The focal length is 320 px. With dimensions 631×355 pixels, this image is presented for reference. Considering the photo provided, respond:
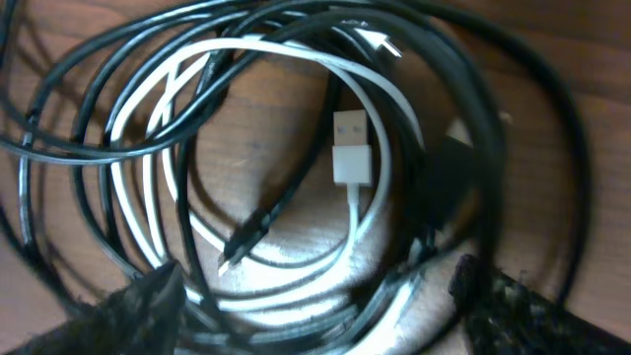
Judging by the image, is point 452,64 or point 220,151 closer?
point 452,64

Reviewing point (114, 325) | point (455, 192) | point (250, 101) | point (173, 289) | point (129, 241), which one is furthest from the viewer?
point (129, 241)

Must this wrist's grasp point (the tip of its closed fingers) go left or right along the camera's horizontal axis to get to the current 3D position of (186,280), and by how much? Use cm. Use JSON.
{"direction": "left", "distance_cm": 3.6}

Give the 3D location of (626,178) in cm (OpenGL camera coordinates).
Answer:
(10.1, -0.1, -10.2)

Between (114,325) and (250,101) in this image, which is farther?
(250,101)

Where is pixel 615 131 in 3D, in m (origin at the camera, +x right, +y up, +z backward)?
(0.097, 0.014, -0.101)

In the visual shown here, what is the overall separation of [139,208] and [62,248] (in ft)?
0.171

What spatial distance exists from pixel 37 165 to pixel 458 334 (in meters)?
0.193

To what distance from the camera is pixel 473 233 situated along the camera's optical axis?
114 millimetres

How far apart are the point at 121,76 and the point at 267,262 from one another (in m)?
0.103

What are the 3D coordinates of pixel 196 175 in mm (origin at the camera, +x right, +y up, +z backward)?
(-50, 0, -137)

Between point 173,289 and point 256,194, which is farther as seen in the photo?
point 256,194

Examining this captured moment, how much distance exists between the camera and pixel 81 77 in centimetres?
14.4

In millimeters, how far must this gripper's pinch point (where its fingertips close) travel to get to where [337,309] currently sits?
41

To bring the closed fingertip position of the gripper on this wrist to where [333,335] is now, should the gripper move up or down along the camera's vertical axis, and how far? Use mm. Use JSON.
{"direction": "down", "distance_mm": 30}

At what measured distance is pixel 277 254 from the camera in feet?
0.434

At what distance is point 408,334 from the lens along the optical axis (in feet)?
0.406

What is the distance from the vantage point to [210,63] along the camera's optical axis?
118mm

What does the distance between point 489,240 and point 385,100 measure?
6.2cm

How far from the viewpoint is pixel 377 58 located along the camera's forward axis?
11.2 cm

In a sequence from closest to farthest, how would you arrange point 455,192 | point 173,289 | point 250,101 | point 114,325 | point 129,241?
point 114,325
point 173,289
point 455,192
point 250,101
point 129,241

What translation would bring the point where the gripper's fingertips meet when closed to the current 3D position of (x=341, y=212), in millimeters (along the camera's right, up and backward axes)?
(11, 21, -30)

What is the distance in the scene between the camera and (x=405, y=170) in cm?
11.5

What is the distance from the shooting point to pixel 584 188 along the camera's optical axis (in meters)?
0.105

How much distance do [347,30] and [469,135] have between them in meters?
0.055

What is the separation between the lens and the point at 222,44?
112 mm

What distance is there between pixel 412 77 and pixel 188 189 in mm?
101
